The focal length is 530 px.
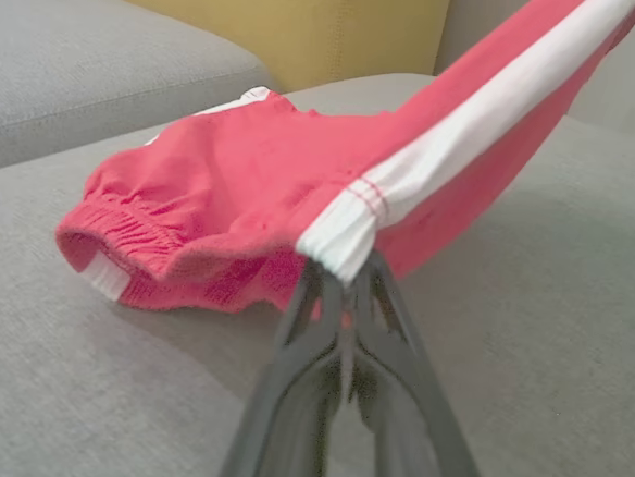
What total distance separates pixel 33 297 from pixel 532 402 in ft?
0.729

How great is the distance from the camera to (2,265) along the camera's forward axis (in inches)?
10.07

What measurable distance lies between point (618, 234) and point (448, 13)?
714 mm

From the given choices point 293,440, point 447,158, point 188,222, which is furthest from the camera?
point 188,222

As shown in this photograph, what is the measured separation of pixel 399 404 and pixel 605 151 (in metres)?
0.516

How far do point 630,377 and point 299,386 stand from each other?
0.238 metres

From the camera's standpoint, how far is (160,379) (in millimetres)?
208

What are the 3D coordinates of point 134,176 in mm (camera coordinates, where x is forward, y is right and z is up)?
(230, -78, 26)

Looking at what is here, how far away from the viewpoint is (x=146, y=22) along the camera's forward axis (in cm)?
75.1

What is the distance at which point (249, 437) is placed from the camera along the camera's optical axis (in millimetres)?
66

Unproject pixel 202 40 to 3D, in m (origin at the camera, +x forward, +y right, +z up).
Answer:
(0.742, -0.160, 0.276)

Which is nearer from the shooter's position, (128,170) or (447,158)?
(447,158)

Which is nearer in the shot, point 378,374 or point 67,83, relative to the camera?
point 378,374

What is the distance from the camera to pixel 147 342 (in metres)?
0.222

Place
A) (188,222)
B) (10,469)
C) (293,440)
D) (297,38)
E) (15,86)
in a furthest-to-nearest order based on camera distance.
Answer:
(297,38) → (15,86) → (188,222) → (10,469) → (293,440)

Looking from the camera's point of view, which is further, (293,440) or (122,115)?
(122,115)

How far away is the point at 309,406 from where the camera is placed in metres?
0.072

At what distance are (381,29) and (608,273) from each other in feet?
1.876

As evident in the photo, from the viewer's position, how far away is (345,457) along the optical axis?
18.6cm

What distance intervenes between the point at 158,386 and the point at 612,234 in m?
0.312

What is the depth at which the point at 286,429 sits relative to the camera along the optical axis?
68mm

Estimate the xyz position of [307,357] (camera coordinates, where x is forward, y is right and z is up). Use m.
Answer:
(0.076, -0.001, -0.017)

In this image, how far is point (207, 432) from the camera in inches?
7.57
